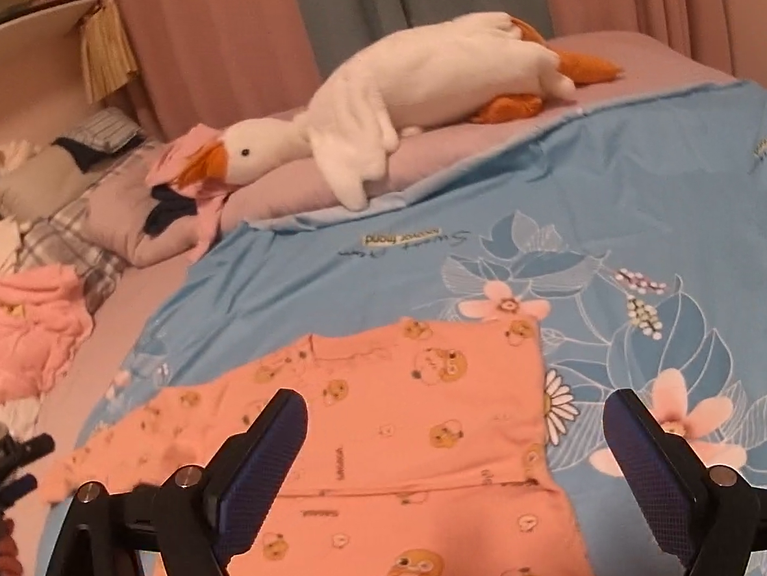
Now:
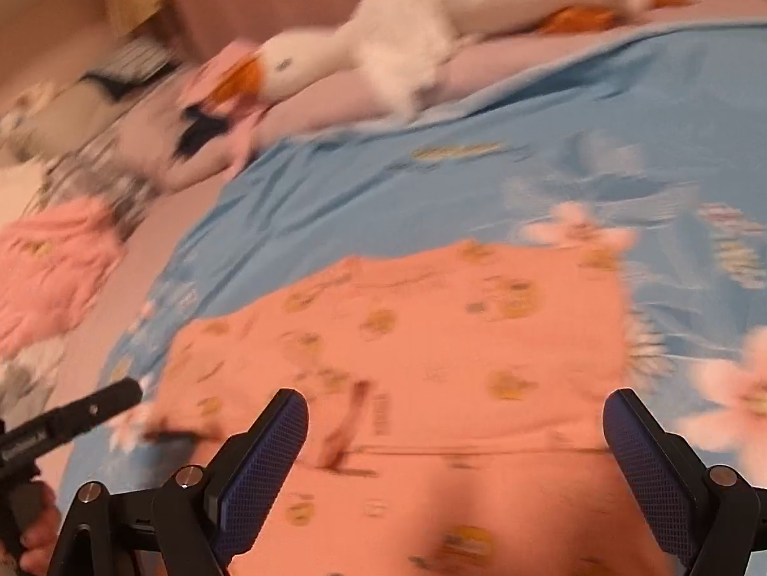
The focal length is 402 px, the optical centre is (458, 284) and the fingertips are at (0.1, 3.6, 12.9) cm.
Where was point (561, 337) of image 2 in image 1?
[489, 394]
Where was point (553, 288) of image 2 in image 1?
[482, 354]
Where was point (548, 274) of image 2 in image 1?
[478, 343]
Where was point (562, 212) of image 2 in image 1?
[490, 290]
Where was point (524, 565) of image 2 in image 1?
out of view
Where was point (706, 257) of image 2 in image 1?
[618, 316]
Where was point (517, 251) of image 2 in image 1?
[452, 325]
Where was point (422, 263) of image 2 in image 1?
[370, 339]
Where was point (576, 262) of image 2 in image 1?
[502, 332]
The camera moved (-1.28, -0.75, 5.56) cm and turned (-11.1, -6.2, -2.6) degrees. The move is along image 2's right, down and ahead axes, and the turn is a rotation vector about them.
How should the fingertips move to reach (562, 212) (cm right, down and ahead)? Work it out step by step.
Match in image 1: (490, 290)
Lens distortion: too large to triangulate
Depth by eye ≈ 34.9 cm
Right of the camera ≈ 9.3 cm
Down from the camera ≈ -6.5 cm
Offset = (right, down, depth) - fingertips = (9.3, -6.5, 34.9) - (0.1, 3.6, 12.9) = (9.2, -10.1, 22.0) cm
Would the fingertips close on that exact spot? no
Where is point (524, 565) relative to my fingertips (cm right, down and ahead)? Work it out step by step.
Match in image 1: out of view, so can't triangulate
Depth by eye ≈ 17.2 cm
Right of the camera ≈ 3.4 cm
Down from the camera ≈ 14.7 cm
Offset = (right, down, depth) - fingertips = (3.4, 14.7, 17.2) - (0.1, 3.6, 12.9) = (3.3, 11.1, 4.3) cm
Would the fingertips close on that exact spot? no
